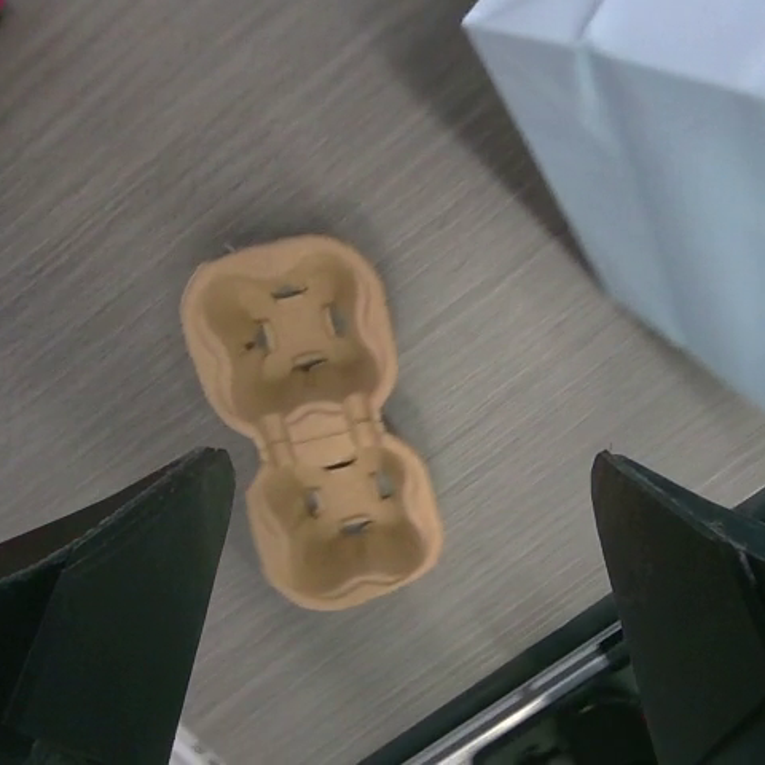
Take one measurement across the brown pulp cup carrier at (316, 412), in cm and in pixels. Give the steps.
Actual size ≈ 20.9 cm
Endpoints: (261, 245), (377, 594)
Size in pixels = √((377 - 261)² + (594 - 245)²) = 368 px
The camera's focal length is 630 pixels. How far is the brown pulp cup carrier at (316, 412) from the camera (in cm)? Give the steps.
Depth = focal length · actual size / size in pixels = 630 · 20.9 / 368 = 35.8 cm
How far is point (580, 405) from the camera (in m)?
0.401
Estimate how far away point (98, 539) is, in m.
0.089
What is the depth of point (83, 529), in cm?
9.2
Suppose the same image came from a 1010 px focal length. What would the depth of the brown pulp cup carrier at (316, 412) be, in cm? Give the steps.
Depth = focal length · actual size / size in pixels = 1010 · 20.9 / 368 = 57.4 cm
